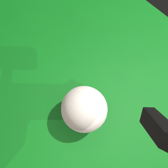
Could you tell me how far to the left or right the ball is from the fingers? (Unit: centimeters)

right: 2.3 cm

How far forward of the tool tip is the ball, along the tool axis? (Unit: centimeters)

approximately 7.4 cm

